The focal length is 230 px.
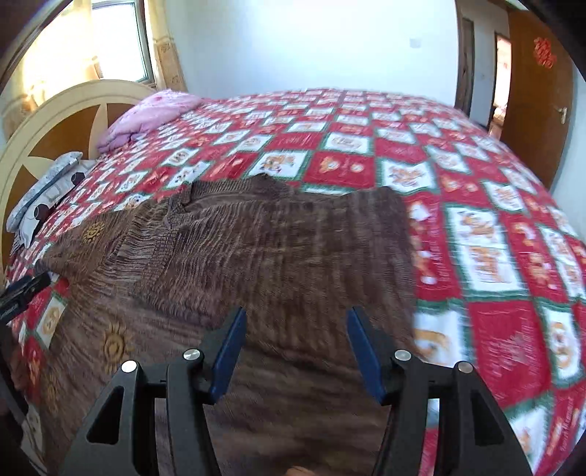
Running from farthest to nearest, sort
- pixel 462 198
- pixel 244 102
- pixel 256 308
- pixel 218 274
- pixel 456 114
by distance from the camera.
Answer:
1. pixel 244 102
2. pixel 456 114
3. pixel 462 198
4. pixel 218 274
5. pixel 256 308

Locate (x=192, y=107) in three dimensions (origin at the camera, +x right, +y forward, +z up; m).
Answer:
(-0.605, 1.021, 0.854)

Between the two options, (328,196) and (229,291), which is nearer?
(229,291)

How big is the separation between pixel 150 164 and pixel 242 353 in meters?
0.537

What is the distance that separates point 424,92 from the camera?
136.6 centimetres

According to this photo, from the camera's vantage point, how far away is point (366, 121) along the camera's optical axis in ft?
1.519

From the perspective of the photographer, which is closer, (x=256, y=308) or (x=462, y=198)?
(x=256, y=308)

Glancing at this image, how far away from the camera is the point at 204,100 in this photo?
118.6 cm

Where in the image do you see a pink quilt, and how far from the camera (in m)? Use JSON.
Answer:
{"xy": [147, 114], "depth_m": 0.815}

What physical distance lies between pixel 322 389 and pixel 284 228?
14.1 centimetres

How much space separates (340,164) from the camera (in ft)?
1.000

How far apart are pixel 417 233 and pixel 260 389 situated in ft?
0.649

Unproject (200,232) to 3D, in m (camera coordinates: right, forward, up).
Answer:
(-0.097, 0.213, 0.020)

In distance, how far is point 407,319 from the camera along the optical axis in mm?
136

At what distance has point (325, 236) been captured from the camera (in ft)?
0.645

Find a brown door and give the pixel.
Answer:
[535, 92]

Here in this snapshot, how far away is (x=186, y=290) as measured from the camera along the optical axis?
173 millimetres

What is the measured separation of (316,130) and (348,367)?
16.79 inches

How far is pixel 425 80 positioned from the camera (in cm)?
128.2

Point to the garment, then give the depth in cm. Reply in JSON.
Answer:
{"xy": [256, 249], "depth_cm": 19.4}
